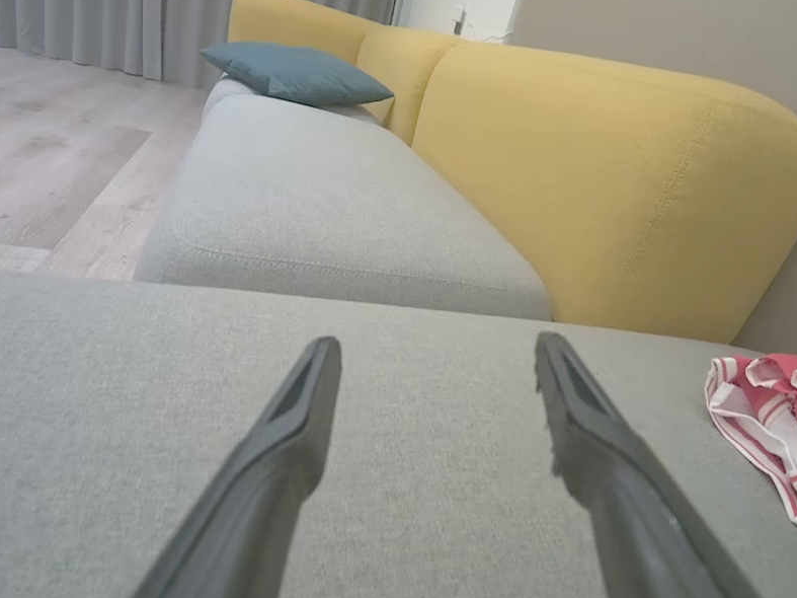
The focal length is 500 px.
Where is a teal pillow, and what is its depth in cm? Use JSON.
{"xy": [306, 76], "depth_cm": 155.9}
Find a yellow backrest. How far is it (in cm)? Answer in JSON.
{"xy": [639, 170], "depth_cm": 68.1}
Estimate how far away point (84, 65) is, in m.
2.97
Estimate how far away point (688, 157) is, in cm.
64.3
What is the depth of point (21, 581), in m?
0.18
